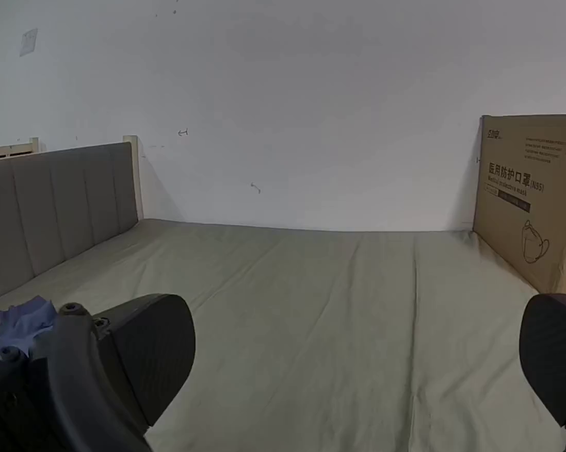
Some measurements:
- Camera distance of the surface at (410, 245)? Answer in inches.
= 39.1
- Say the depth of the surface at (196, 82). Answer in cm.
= 111.1
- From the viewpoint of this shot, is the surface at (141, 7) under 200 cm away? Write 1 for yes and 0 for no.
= 1
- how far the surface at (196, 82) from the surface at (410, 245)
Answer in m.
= 1.073
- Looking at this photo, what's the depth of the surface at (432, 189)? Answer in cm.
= 106.4
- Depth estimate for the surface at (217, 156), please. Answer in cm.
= 119.5
